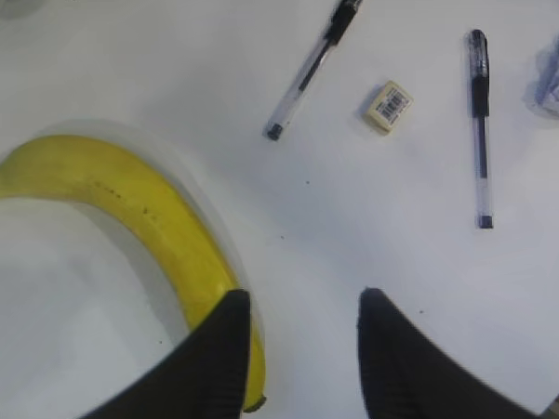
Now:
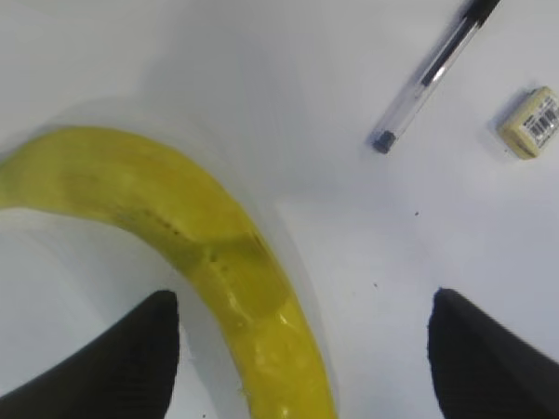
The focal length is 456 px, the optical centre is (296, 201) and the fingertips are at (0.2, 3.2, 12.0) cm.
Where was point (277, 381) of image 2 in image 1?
[200, 291]
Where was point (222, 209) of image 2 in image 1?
[151, 180]
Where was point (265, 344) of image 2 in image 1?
[189, 266]
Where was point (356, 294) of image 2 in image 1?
[265, 244]
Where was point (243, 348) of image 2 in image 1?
[175, 273]
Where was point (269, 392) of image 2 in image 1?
[196, 302]
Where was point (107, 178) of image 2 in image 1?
[72, 167]
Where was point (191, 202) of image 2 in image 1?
[127, 176]
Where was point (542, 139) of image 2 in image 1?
[392, 119]
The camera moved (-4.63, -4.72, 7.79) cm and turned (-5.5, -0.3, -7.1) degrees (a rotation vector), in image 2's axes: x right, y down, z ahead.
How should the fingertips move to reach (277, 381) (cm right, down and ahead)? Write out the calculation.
In image 1: (200, 291)
Lens distortion: small
Corrected for the turn = (200, 291) rotated by (5.5, 0.3, 7.1) degrees = (196, 234)
Parallax in y = 234 − 381 = -147 px
Pixels from centre = 234 − 201 = 33 px
Depth = (focal length × move down − pixels from centre × move ahead) ÷ parallax = (456 × (-4.72) − 33 × 7.79) ÷ (-147) = (-2152.32 − 257.07) ÷ (-147) = -2409.39 ÷ (-147) = 16.4 cm
Right of the camera = (x − centre x) × depth ÷ focal length = (277 − 296) × 16.4 ÷ 456 = -0.7 cm
Down from the camera = (y − centre y) × depth ÷ focal length = (381 − 201) × 16.4 ÷ 456 = 6.5 cm
Offset = (right, down, depth) − fingertips = (-0.7, 6.5, 16.4) − (0.2, 3.2, 12.0) = (-0.9, 3.3, 4.4) cm
Between the fingers? no
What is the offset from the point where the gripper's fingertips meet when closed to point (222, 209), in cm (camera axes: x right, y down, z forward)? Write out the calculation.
In image 1: (151, 180)
Lens distortion: small
Corrected for the turn = (151, 180) rotated by (5.5, 0.3, 7.1) degrees = (159, 118)
Parallax in y = 118 − 209 = -91 px
Pixels from centre = 118 − 201 = -83 px
Depth = (focal length × move down − pixels from centre × move ahead) ÷ parallax = (456 × (-4.72) − (-83) × 7.79) ÷ (-91) = (-2152.32 − (-646.57)) ÷ (-91) = -1505.75 ÷ (-91) = 16.5 cm
Right of the camera = (x − centre x) × depth ÷ focal length = (222 − 296) × 16.5 ÷ 456 = -2.7 cm
Down from the camera = (y − centre y) × depth ÷ focal length = (209 − 201) × 16.5 ÷ 456 = 0.3 cm
Offset = (right, down, depth) − fingertips = (-2.7, 0.3, 16.5) − (0.2, 3.2, 12.0) = (-2.9, -2.9, 4.5) cm
Between the fingers? no
